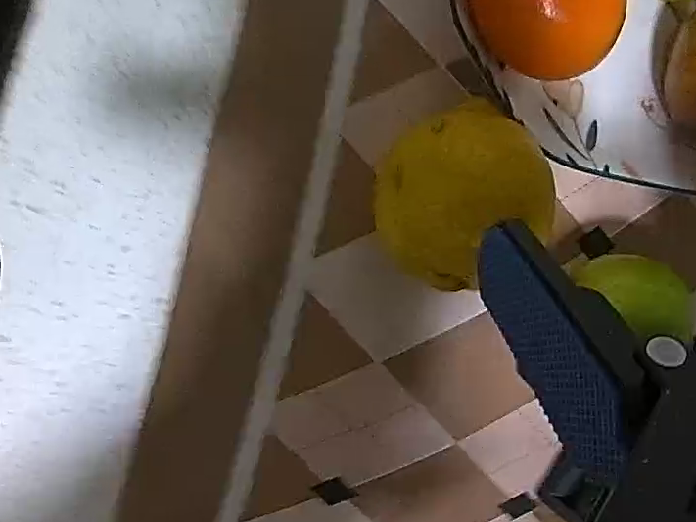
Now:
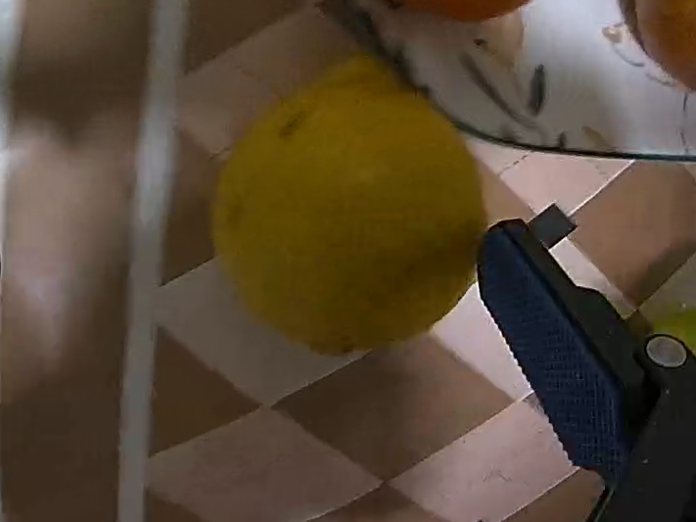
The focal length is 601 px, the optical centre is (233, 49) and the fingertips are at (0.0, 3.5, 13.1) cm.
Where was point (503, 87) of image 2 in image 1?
[569, 132]
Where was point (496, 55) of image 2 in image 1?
[565, 110]
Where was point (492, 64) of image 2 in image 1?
[562, 116]
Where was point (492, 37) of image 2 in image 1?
[563, 98]
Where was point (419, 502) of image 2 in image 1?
[480, 465]
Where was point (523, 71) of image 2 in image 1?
[583, 123]
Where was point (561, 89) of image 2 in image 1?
[609, 137]
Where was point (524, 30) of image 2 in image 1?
[585, 94]
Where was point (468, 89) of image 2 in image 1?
[547, 129]
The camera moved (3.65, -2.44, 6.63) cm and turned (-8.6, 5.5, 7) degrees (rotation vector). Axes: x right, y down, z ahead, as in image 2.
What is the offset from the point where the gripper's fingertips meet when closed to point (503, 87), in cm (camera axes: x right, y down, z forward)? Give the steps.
Same point in image 1: (569, 132)
Lens distortion: noticeable, but triangulation still works here
Without the rotation = (569, 132) rotated by (8.6, -5.5, -7) degrees = (497, 4)
Parallax in y = 4 - 87 = -83 px
Pixels from centre = 4 - 49 = -45 px
Depth = (focal length · move down - pixels from centre · move ahead) / parallax = (601 · (-2.44) - (-45) · 6.63) / (-83) = (-1466.44 - (-298.35)) / (-83) = -1168.09 / (-83) = 14.1 cm
Right of the camera ≈ 6.8 cm
Down from the camera ≈ 1.0 cm
From the fingertips = (right, down, depth) - fingertips = (6.8, 1.0, 14.1) - (0.0, 3.5, 13.1) = (6.8, -2.5, 1.0) cm
Between the fingers? no
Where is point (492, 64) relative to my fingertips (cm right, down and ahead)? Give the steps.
Same point in image 1: (562, 116)
Lens distortion: noticeable, but triangulation still works here
Without the rotation = (562, 116) rotated by (8.6, -5.5, -7) degrees = (490, -11)
Parallax in y = -11 - 64 = -75 px
Pixels from centre = -11 - 49 = -60 px
Depth = (focal length · move down - pixels from centre · move ahead) / parallax = (601 · (-2.44) - (-60) · 6.63) / (-75) = (-1466.44 - (-397.8)) / (-75) = -1068.64 / (-75) = 14.2 cm
Right of the camera ≈ 6.6 cm
Down from the camera ≈ 0.4 cm
From the fingertips = (right, down, depth) - fingertips = (6.6, 0.4, 14.2) - (0.0, 3.5, 13.1) = (6.6, -3.1, 1.1) cm
Between the fingers? no
